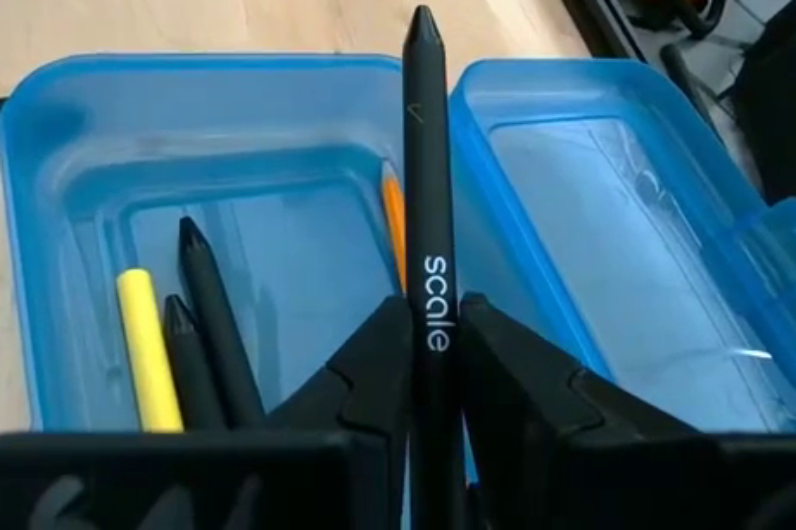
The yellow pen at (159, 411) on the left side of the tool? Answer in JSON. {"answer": true}
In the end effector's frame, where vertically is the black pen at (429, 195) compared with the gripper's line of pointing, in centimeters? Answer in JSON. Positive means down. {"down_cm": -2.3}
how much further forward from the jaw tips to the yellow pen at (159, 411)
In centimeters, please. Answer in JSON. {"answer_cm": 2.1}
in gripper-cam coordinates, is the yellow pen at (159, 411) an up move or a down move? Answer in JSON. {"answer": "down"}
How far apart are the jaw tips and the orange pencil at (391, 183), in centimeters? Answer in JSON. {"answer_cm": 10.9}
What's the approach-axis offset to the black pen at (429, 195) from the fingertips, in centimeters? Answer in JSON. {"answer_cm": 0.5}
